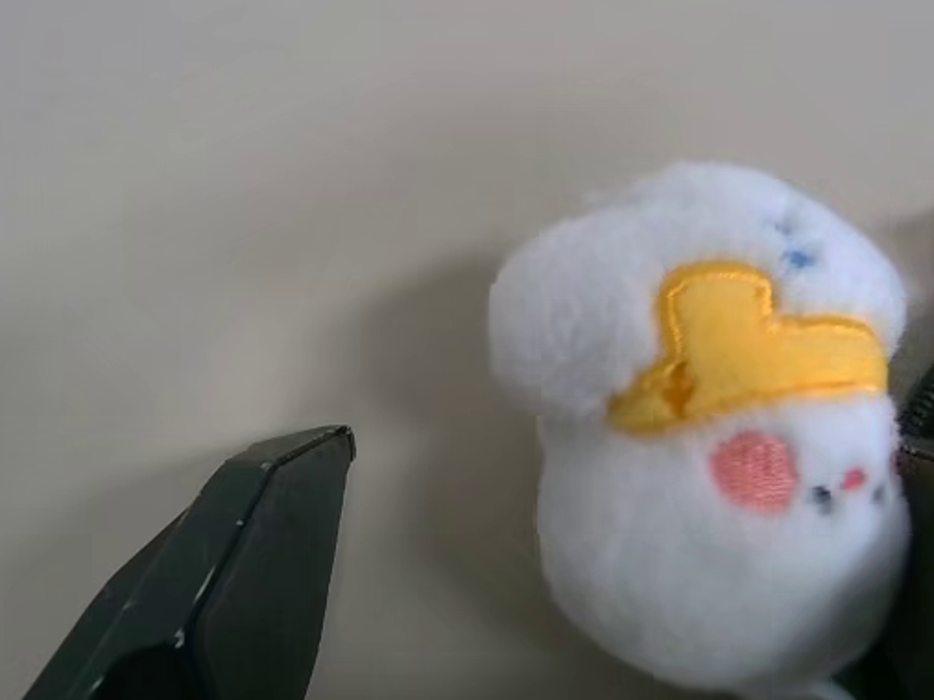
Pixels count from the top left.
Can you estimate how wide the small white plush toy near (720, 431) actually is (cm)? No need to be exact.
4

Need to know how long the small white plush toy near (720, 431) is before moving on. (in cm) No need to be exact.
6

Camera-to-small white plush toy near (720, 431) range (cm)? No need to be exact.
8

